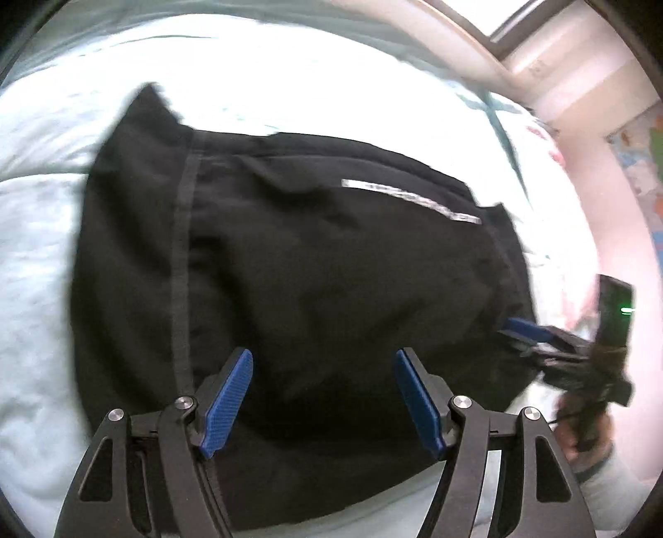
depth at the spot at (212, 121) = 0.226 meters
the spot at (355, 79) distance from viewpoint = 0.365 meters
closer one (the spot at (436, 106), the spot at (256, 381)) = The spot at (256, 381)
